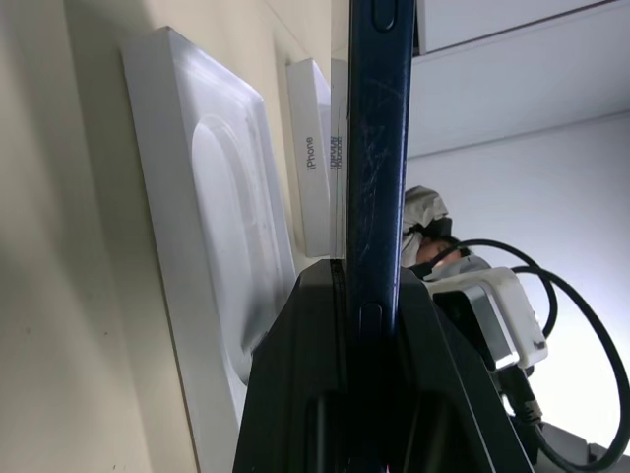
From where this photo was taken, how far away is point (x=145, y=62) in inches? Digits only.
5.9
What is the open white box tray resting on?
a cream-coloured tabletop
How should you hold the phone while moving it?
firmly but gently, without squeezing the screen
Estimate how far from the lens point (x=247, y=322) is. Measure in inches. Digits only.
8.2
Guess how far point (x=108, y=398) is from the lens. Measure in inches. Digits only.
4.8
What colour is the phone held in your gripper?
The phone is dark blue.
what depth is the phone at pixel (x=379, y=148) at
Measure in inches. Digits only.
2.5
